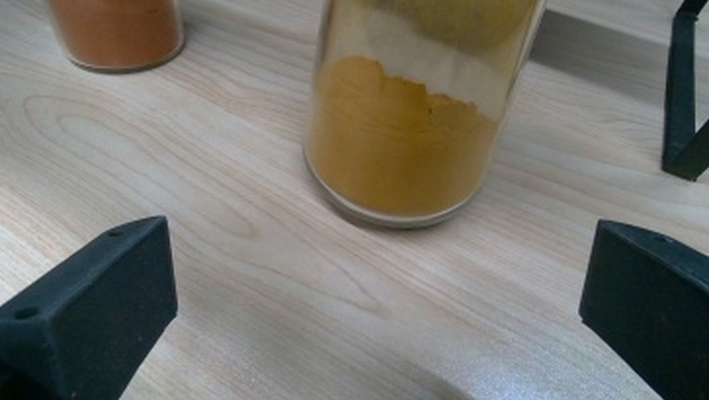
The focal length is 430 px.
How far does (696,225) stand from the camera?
0.153 m

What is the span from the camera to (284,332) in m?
0.112

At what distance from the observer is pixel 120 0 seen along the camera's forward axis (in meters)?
0.165

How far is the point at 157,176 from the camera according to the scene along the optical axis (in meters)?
0.142

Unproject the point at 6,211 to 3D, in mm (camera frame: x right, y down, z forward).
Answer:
(-107, 4, 126)

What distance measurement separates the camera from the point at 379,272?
0.127 meters

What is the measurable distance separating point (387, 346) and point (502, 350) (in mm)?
31

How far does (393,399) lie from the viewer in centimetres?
10.4

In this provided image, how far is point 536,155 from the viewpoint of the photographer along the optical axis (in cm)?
17.0

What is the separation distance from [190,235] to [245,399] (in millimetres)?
52

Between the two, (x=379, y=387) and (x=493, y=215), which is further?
(x=493, y=215)

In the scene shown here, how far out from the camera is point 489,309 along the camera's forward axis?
123 mm

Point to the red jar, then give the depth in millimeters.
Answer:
[112,16], 166 millimeters

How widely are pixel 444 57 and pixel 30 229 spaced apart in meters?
0.128

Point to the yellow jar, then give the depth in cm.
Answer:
(415, 94), 10.9 cm

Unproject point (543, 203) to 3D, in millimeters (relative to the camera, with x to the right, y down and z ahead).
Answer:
(67, 1, 153)

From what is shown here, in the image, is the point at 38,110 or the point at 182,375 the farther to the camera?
the point at 38,110

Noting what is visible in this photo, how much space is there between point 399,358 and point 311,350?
23 millimetres
